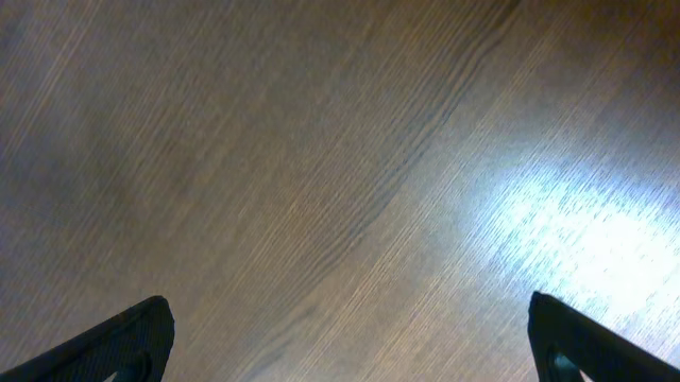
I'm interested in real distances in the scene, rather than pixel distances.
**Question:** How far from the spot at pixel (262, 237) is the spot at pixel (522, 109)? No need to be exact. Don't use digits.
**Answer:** twenty-four centimetres

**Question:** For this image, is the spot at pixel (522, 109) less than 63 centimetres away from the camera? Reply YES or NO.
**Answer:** YES

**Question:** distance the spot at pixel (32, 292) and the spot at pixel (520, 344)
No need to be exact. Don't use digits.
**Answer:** forty-two centimetres

